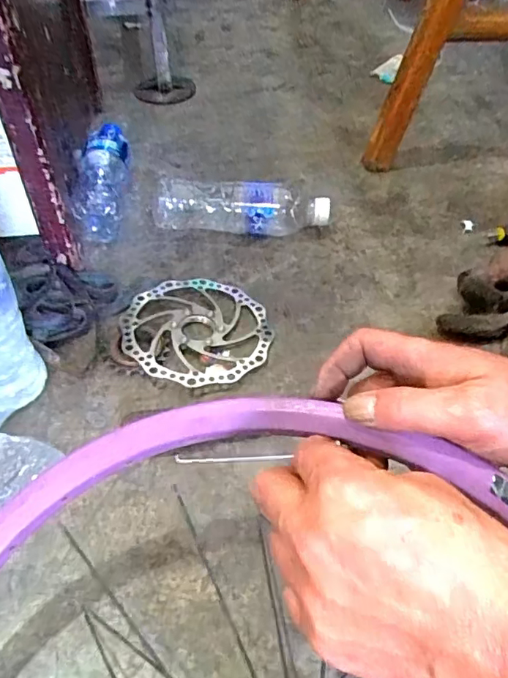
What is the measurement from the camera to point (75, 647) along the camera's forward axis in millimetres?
366

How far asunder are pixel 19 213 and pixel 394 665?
1.925 feet

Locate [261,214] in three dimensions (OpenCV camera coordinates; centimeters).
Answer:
(0.9, -15.1, 65.0)

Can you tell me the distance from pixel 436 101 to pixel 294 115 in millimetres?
261

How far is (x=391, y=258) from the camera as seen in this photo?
2.132 feet

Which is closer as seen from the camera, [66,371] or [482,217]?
[66,371]

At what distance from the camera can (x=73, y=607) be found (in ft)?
1.26

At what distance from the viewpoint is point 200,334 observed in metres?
0.55

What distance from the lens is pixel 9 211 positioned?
2.005 feet

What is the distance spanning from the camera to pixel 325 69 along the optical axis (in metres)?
1.03

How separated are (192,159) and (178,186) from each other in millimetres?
155

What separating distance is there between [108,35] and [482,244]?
0.78m

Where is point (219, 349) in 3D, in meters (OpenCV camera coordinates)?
(-0.034, 0.011, 0.540)

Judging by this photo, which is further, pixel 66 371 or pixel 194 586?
pixel 66 371

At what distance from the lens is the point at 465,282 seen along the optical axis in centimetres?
57.8

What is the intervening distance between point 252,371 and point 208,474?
0.381 feet

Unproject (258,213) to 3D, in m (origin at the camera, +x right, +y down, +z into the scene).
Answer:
(0.006, -0.152, 0.650)

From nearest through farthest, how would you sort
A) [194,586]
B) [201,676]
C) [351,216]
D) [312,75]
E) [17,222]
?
1. [201,676]
2. [194,586]
3. [17,222]
4. [351,216]
5. [312,75]

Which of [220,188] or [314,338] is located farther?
[220,188]

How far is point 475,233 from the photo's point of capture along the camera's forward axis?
687mm

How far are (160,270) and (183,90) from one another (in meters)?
0.48

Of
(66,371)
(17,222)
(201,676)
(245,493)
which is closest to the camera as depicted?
(201,676)

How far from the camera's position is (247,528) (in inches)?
16.76
